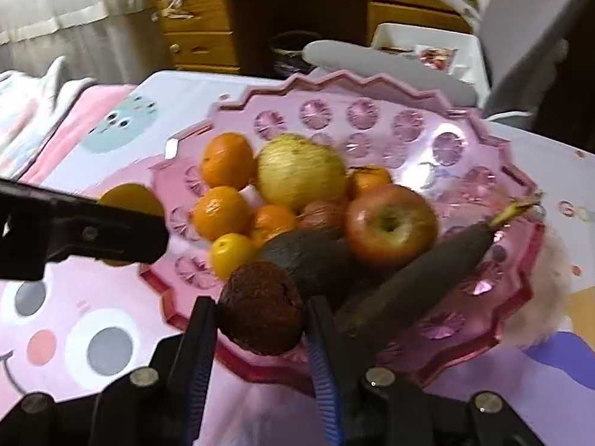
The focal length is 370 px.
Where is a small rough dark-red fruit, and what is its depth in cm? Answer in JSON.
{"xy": [262, 305], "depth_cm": 10.8}
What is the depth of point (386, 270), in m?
0.220
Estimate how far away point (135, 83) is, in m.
1.474
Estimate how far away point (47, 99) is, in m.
0.798
